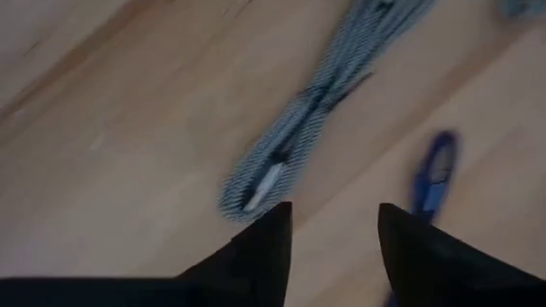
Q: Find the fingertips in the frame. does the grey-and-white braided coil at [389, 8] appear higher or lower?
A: higher
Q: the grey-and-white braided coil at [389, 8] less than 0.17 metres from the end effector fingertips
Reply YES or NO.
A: YES
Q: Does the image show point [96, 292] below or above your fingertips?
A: below
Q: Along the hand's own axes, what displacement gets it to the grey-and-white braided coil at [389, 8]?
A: right by 0.029 metres, up by 0.076 metres and forward by 0.079 metres
